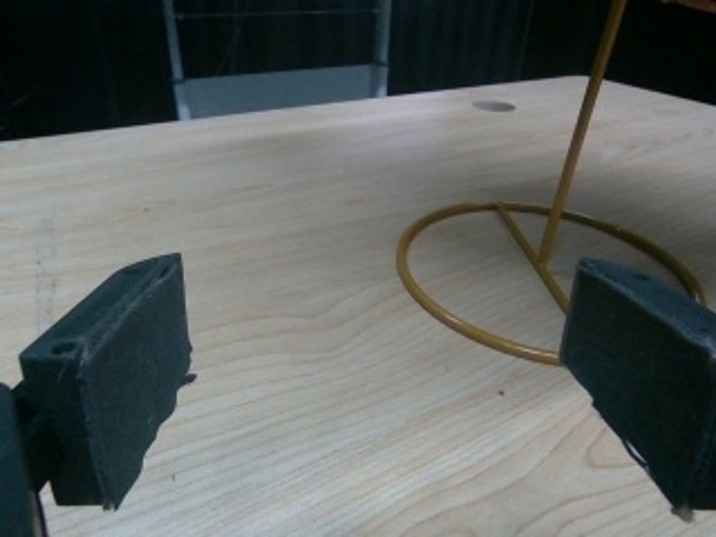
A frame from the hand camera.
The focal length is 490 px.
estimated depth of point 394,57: 238.0 cm
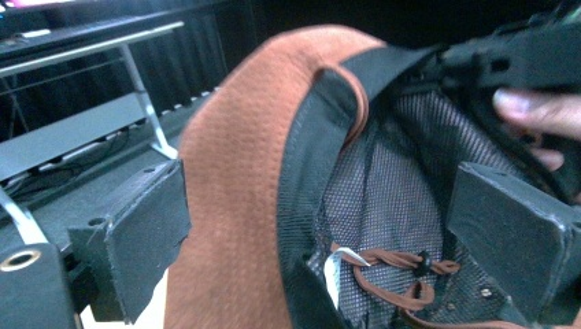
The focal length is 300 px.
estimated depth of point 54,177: 172.9 cm
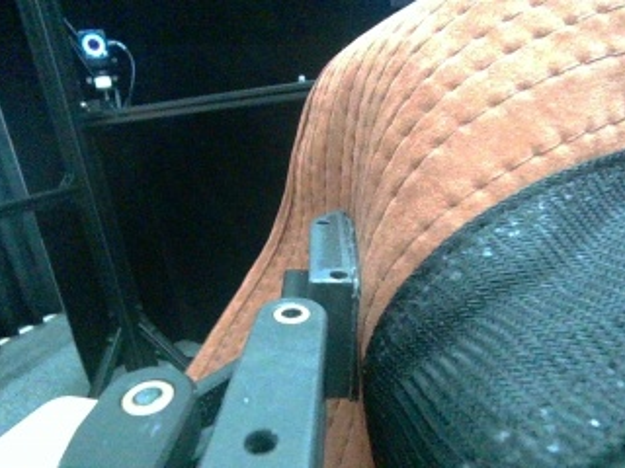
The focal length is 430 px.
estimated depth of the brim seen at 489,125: 7.7 cm
